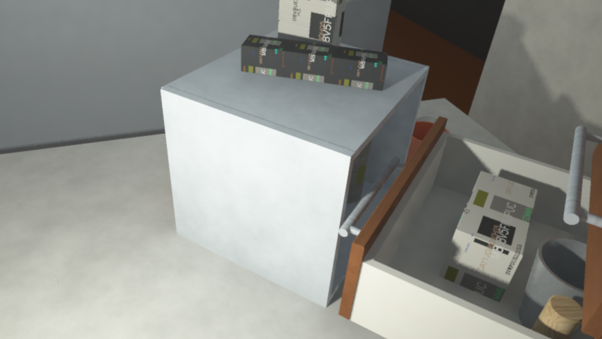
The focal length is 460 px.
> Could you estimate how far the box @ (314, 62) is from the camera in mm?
611 mm.
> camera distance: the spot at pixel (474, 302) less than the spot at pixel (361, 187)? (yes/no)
Yes.
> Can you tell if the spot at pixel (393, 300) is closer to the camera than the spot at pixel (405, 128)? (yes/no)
Yes.
